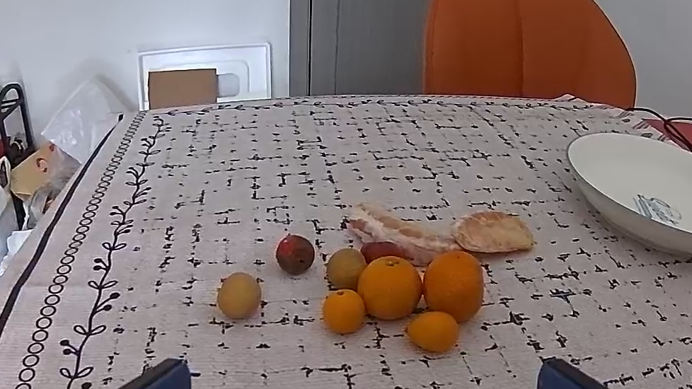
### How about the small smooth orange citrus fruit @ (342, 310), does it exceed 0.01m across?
yes

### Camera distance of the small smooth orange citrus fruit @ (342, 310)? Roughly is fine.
about 0.30m

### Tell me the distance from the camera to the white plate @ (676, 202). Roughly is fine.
about 0.46m

